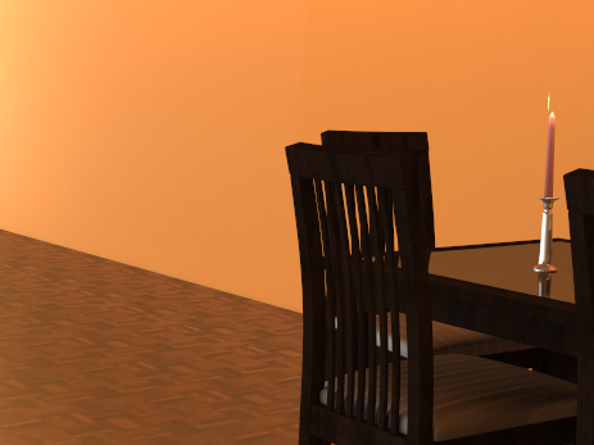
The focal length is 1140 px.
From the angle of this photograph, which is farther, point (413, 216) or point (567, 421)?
point (567, 421)

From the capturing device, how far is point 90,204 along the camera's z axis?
6.07 meters

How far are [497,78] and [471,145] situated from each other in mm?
251

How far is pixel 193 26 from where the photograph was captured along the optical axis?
520 cm

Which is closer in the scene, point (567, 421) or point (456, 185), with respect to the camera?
point (567, 421)

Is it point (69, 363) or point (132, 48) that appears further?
point (132, 48)

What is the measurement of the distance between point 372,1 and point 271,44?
0.66m

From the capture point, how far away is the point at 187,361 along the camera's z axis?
378 centimetres

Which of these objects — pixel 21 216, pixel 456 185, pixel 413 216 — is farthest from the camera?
pixel 21 216

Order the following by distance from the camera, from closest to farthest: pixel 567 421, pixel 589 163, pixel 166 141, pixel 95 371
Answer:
1. pixel 567 421
2. pixel 589 163
3. pixel 95 371
4. pixel 166 141

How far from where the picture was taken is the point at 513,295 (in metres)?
1.77

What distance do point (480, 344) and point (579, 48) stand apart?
148 cm

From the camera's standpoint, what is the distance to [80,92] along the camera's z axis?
20.1ft

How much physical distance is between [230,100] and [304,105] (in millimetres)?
539

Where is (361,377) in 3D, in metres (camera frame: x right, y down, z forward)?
(0.10, 0.24, 1.78)

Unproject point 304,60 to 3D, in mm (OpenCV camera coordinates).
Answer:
(30, -647, 4540)

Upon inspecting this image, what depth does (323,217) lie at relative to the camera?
1799mm

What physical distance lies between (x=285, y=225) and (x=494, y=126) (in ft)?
4.07

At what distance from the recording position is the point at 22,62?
6701mm

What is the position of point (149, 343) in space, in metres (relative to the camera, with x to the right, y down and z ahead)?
(-0.50, 0.41, 4.03)

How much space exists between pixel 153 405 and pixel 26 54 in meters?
3.89

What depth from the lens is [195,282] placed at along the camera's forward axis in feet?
17.3

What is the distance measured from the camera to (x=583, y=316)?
4.56ft
